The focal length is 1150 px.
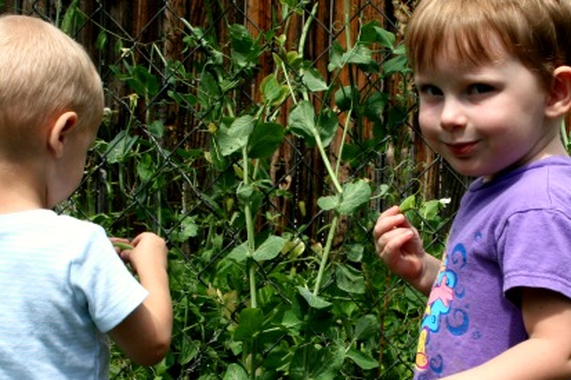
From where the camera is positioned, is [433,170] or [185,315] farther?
[433,170]

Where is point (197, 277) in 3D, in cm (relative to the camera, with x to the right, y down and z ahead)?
(-22, 22, 292)

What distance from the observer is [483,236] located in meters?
2.06

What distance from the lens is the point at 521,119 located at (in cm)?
207

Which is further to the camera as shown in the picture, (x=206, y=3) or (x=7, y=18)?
(x=206, y=3)

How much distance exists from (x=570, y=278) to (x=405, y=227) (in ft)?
1.64

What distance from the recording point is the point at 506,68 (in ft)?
6.73

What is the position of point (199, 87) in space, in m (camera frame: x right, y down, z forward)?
(-0.21, -0.25, 2.81)

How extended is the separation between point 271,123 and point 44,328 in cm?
80

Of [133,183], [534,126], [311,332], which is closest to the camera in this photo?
[534,126]

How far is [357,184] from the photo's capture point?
260cm

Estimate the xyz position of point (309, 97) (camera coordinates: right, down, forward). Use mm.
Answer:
(56, -220, 2752)

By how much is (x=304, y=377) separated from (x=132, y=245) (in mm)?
563

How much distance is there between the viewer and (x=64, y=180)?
6.96ft

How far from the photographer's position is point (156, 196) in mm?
3008

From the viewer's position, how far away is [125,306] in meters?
2.00

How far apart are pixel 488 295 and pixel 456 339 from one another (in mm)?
110

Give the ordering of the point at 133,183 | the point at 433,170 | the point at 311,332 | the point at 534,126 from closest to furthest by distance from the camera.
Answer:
the point at 534,126 < the point at 311,332 < the point at 133,183 < the point at 433,170

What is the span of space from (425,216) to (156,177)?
70 cm

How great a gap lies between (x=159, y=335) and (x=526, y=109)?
77cm

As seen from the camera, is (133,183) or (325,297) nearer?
(325,297)

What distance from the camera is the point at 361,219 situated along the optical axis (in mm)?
2812

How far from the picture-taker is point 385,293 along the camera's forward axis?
2737 millimetres
